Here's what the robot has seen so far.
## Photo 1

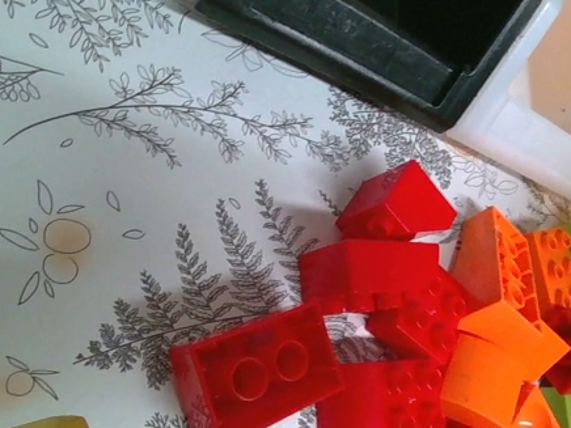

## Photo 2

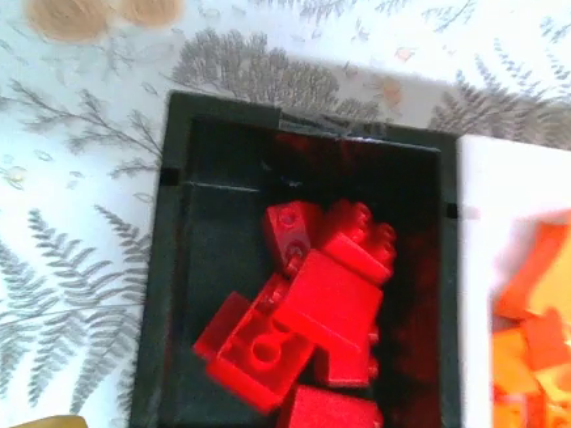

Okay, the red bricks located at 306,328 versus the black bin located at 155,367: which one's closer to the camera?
The black bin.
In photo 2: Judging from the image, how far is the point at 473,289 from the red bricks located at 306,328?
Approximately 7.0 cm.
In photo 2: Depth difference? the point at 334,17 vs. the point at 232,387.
Approximately 10.4 cm.
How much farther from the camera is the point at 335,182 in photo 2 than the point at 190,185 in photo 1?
6.1 cm.
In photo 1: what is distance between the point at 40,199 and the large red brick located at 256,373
Approximately 8.3 cm.
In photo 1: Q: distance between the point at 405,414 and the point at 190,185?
Approximately 11.3 cm.
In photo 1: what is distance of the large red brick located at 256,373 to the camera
Approximately 15.6 cm.
